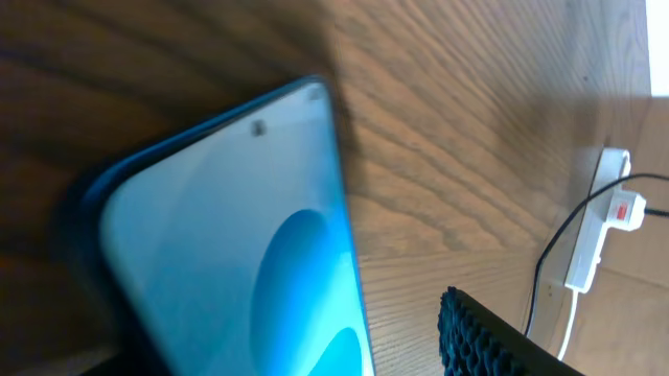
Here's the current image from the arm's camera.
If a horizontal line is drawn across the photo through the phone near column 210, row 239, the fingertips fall below it.
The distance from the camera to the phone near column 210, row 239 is 73 mm.
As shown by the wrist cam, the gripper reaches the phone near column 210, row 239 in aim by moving up.
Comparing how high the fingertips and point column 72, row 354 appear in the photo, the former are higher.
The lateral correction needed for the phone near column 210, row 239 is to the left.
